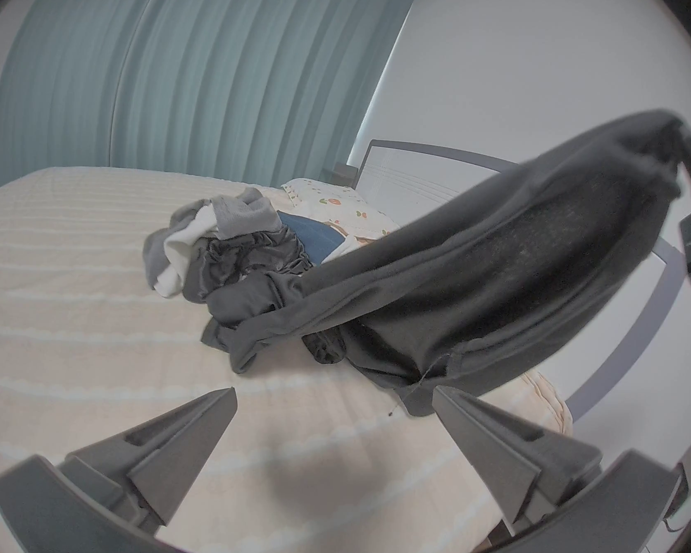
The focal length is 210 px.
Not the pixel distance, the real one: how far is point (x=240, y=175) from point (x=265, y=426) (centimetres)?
157.1 centimetres
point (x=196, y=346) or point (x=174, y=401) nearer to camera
Point (x=174, y=401) is closer to the camera.
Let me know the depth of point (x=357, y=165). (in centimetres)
Roughly 138.8 centimetres.
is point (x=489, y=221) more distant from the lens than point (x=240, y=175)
No.
